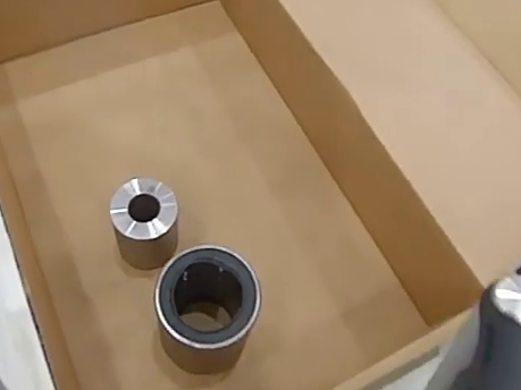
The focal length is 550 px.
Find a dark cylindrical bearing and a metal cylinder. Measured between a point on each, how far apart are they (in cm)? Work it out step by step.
Dark cylindrical bearing: at (206, 297), depth ≈ 29.6 cm
Metal cylinder: at (145, 205), depth ≈ 31.0 cm
Gap across the image ≈ 6.0 cm
Depth gap = 31.0 - 29.6 = 1.4 cm
Distance = √(gap across the image² + depth gap²) = √(6.0² + 1.4²) = 6.2 cm
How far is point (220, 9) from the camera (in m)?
0.452
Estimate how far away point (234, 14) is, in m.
0.438
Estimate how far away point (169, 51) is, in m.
0.425
